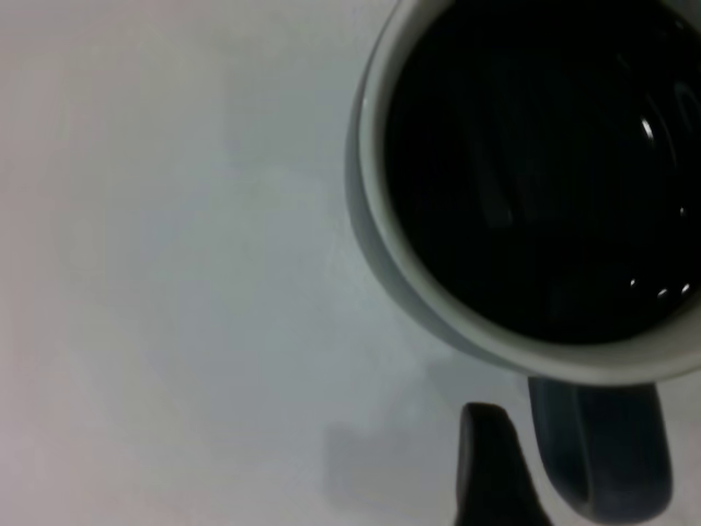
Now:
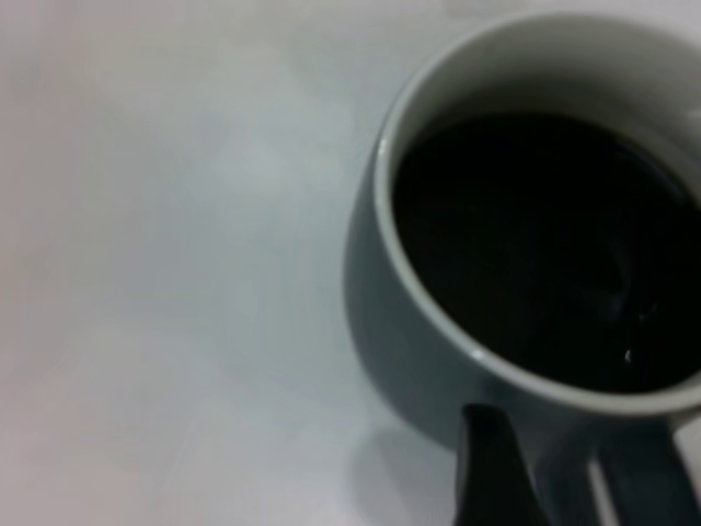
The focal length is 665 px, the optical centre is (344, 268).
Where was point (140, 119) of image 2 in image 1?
out of view
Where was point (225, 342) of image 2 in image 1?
out of view
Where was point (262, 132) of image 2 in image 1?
out of view
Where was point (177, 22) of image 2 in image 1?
out of view
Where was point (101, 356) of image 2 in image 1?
out of view
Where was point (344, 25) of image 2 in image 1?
out of view
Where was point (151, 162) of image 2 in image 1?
out of view
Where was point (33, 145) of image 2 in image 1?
out of view
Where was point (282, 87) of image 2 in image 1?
out of view
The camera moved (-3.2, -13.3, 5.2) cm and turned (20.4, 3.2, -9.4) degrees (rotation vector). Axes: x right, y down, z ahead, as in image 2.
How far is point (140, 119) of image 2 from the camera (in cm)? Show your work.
Match in image 1: out of view, so can't triangulate
Depth ≈ 23.3 cm
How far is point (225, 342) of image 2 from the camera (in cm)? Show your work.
Match in image 1: out of view, so can't triangulate
Depth ≈ 20.5 cm
